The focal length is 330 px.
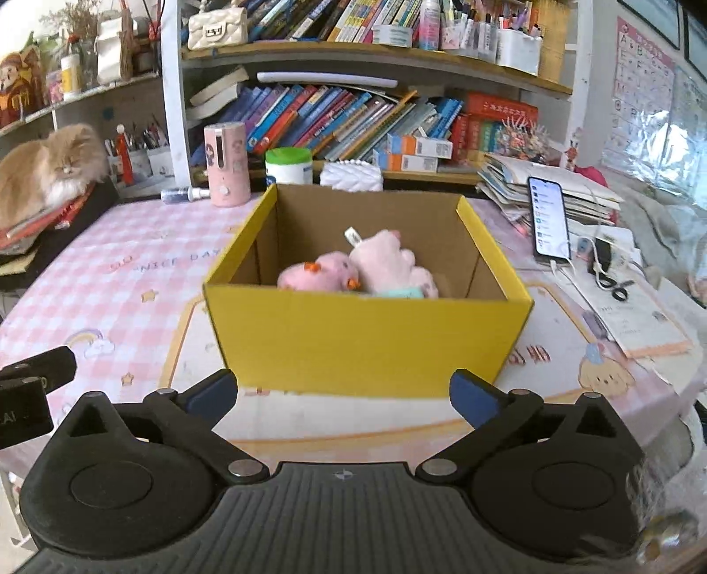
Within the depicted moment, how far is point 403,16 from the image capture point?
0.53 meters

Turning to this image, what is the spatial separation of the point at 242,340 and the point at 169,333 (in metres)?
0.15

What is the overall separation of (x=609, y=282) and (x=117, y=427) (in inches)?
24.80

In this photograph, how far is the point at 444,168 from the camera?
719 millimetres

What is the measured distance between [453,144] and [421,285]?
0.55 meters

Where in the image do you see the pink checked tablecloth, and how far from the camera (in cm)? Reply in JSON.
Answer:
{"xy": [133, 274], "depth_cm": 42.2}

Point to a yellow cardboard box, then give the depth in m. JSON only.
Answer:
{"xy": [367, 340], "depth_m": 0.235}

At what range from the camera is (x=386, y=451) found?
0.24 m

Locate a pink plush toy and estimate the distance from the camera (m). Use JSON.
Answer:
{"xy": [380, 265], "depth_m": 0.336}

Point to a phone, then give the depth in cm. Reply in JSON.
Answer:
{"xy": [549, 222], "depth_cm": 47.5}

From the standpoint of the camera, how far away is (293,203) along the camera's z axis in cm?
39.1

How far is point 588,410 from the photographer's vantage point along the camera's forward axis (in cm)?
6.8

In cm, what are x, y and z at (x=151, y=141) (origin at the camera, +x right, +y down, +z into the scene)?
(-52.4, -41.9, 73.6)

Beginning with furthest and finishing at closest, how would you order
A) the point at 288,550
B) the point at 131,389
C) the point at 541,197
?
the point at 541,197, the point at 131,389, the point at 288,550

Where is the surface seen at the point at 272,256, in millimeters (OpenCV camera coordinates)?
(-83, -45, 396)

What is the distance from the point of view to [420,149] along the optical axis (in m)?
0.68

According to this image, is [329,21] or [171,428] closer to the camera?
[171,428]

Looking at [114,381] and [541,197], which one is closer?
[114,381]

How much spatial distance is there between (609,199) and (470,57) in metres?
0.41

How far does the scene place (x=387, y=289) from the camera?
1.094 feet

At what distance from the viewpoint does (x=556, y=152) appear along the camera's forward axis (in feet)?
2.20
